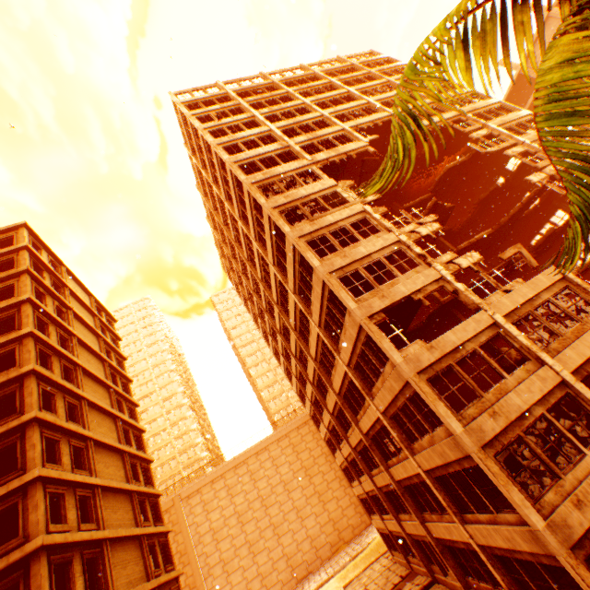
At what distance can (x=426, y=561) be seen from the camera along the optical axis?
1928 centimetres

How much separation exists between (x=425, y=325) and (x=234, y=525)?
1719 inches

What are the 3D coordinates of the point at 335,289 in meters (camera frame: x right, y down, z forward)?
(1.90, -0.24, 13.99)

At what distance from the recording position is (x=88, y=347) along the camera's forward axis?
85.1ft

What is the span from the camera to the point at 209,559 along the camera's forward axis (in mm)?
42000

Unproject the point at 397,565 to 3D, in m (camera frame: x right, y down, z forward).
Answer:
(8.83, 23.24, 25.34)

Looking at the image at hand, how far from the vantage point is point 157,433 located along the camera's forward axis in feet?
199

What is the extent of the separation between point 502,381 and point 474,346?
1.59 metres

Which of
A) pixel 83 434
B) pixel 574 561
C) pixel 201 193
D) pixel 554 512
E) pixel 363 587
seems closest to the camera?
pixel 574 561

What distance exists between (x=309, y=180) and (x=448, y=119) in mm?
13608

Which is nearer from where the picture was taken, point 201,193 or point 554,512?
point 554,512

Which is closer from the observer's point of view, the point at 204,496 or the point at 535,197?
the point at 535,197

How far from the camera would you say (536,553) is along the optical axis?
30.7 ft

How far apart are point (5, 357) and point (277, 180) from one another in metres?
21.0

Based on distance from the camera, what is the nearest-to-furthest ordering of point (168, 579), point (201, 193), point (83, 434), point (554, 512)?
point (554, 512)
point (83, 434)
point (168, 579)
point (201, 193)

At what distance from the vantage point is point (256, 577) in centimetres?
4081

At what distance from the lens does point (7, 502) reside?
531 inches

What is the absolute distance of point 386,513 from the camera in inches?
918

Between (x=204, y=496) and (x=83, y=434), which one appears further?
(x=204, y=496)

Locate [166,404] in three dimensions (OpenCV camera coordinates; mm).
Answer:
(-28009, 23793, 64250)

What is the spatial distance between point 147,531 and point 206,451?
42633mm

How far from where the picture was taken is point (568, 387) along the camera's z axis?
1117 cm

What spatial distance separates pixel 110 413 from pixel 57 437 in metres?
7.76
